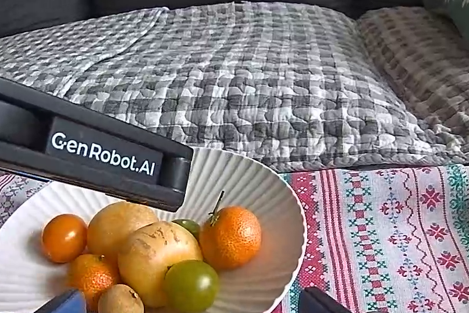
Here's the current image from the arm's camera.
[request] Rotate the picture 90 degrees anticlockwise: which edge, top or bottom, is the white ribbed plate at (21,280) now closer to?
[reply] Bottom.
[request] For a vector drawn from the orange fruit at (231,235) to the small orange tomato at (64,235) in image coordinates, does its horizontal component point left or right?
[reply] Left.
[request] If the small orange tomato at (64,235) and the big yellow fruit at (157,246) are sorted by x with reverse=False, which ends up last, the big yellow fruit at (157,246) or the small orange tomato at (64,235)?
[reply] The big yellow fruit.
